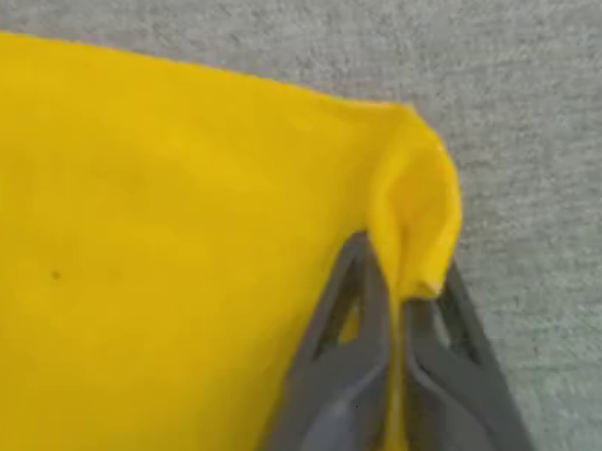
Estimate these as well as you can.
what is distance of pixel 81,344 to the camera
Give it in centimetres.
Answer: 11.3 cm.
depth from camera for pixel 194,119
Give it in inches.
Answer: 4.4 in.
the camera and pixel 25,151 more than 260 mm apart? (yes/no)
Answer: No.
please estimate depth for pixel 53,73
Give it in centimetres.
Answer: 11.5 cm.
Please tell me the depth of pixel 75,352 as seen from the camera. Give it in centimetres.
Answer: 11.4 cm.
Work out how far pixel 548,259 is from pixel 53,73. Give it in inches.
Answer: 3.2 in.
